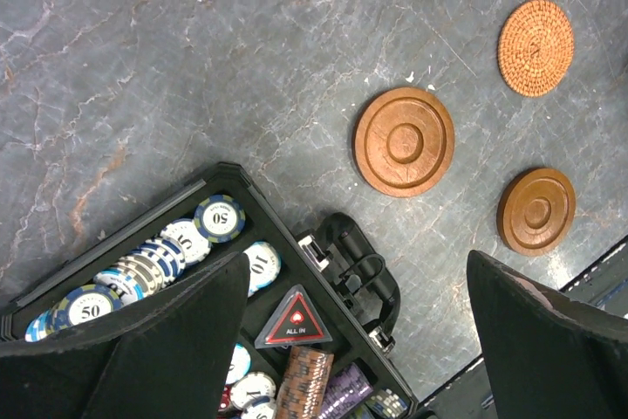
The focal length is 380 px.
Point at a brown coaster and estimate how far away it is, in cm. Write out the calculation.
Location: (405, 134)
Edge pixels: (366, 180), (442, 105)
Size in the image = √((442 - 366)² + (180 - 105)²) = 107 px
True size ≈ 10.8 cm
Depth = focal length × true size / size in the image = 380 × 10.8 / 107 = 38.4 cm
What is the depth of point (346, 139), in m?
0.369
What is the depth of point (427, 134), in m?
0.387
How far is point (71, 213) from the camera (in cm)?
30.9
